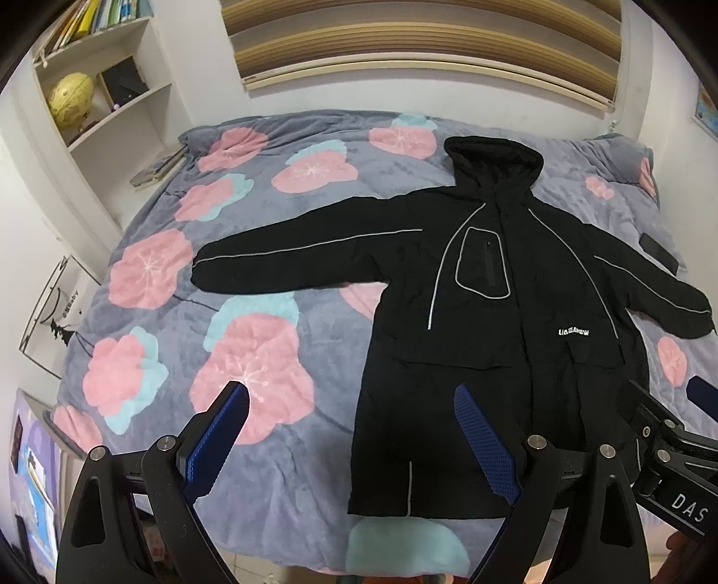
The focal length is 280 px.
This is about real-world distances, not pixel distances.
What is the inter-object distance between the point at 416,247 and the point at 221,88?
3.567 ft

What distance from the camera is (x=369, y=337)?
38.3cm

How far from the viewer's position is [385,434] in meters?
0.30

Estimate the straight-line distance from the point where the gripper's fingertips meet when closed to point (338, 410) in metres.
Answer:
0.22

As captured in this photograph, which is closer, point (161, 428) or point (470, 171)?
point (161, 428)

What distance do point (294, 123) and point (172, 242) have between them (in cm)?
62.0

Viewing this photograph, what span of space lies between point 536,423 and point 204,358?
48.9cm

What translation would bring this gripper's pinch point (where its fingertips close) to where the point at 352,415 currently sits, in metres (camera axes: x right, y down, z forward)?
(0.000, 0.100, 0.193)

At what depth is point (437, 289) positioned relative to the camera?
0.40 m

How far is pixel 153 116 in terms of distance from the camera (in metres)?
0.83

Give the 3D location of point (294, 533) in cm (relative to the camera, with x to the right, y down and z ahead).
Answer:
(-6.9, 26.7, 23.9)

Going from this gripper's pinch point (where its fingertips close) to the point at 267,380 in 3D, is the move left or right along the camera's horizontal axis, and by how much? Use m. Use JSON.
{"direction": "left", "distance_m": 0.119}

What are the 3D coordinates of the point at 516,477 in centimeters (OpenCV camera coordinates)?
(4.7, 4.9, 5.9)

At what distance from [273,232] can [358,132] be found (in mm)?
523

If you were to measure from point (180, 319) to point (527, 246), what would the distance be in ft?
2.17

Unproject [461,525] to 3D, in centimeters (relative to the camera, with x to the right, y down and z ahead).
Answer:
(13.1, 26.6, 23.9)

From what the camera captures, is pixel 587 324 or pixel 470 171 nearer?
pixel 587 324

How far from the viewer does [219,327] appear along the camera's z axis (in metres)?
0.43

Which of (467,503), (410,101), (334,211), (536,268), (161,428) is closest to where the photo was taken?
(467,503)

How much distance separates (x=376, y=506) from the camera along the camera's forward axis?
0.786 ft

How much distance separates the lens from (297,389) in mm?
351

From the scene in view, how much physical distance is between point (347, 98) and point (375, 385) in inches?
38.29

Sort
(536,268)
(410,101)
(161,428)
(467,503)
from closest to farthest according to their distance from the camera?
(467,503) → (161,428) → (536,268) → (410,101)

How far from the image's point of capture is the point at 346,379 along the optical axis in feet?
1.15

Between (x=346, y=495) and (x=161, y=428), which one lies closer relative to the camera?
(x=346, y=495)

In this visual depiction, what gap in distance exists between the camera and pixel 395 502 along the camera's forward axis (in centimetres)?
24.6

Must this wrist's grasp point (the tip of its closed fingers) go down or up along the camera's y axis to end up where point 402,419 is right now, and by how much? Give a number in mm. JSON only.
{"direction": "down", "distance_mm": 98}
